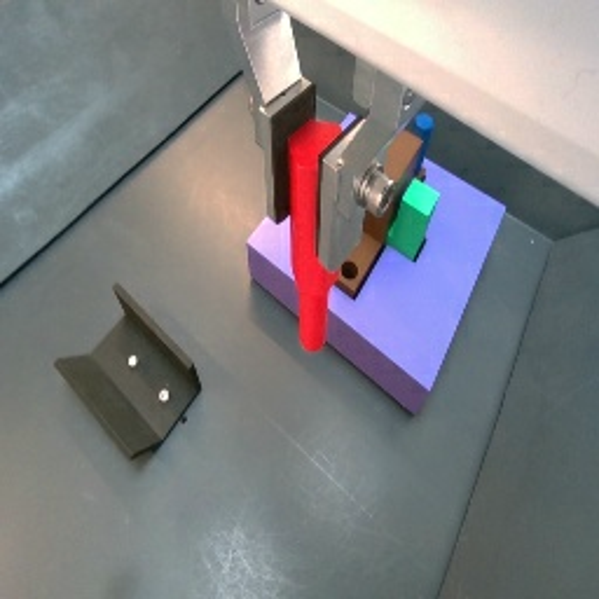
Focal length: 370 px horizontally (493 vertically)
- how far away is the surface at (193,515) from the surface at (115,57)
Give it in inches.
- 19.1 in
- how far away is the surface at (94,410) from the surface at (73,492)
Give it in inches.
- 2.5 in
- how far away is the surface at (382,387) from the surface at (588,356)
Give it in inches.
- 8.0 in
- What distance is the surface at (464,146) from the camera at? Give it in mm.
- 514 mm
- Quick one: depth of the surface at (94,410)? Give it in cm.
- 35.0 cm
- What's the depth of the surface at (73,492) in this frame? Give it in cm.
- 35.2 cm
